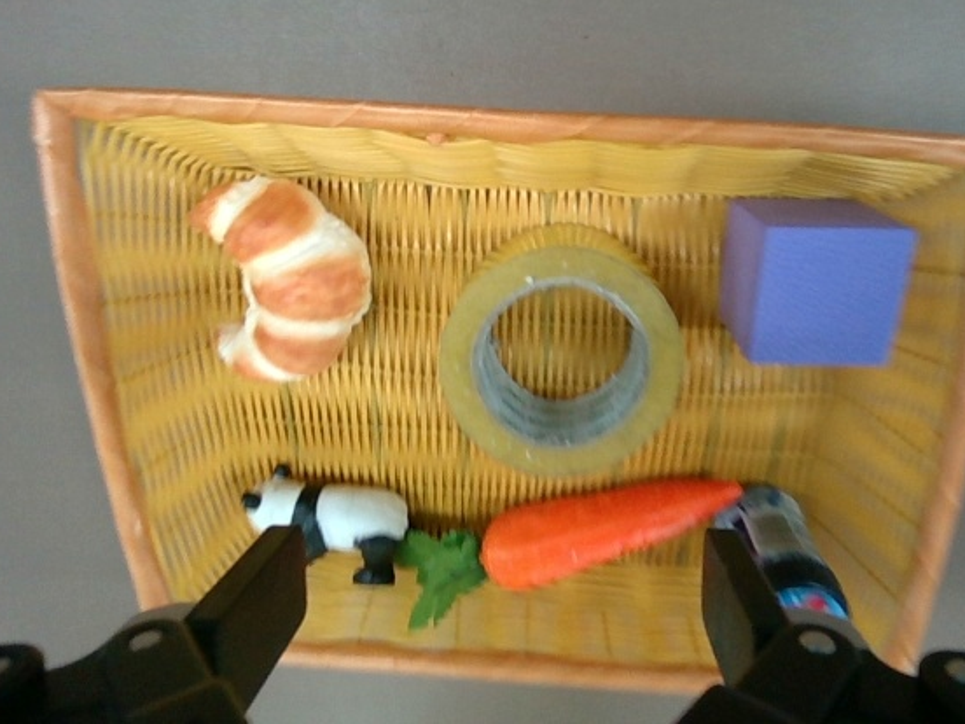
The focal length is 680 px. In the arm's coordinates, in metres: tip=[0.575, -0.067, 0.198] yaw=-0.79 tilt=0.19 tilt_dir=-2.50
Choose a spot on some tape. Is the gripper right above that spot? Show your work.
Tape: pixel (563, 348)
Where the gripper would land: (535, 325)
Error right in the picture ≈ 0.013 m
Error up in the picture ≈ -0.013 m
Picture right, in the arm's axes = (cos(yaw), sin(yaw)) = (cos(-0.79), sin(-0.79)) = (0.704, -0.710)
Picture up, in the arm's axes = (-sin(yaw), cos(yaw)) = (0.710, 0.704)
Move = error right · picture right + error up · picture up = 0.013 · (0.704, -0.710) + (-0.013) · (0.710, 0.704) = (0.000, -0.018) m
Target = tip + move = (0.575, -0.067) + (0.000, -0.018) = (0.575, -0.085) m
Length of the move = √(0.000² + (-0.018)²) = 0.018 m
Lined up (within 0.02 m)? 0.018 < 0.02, so yes
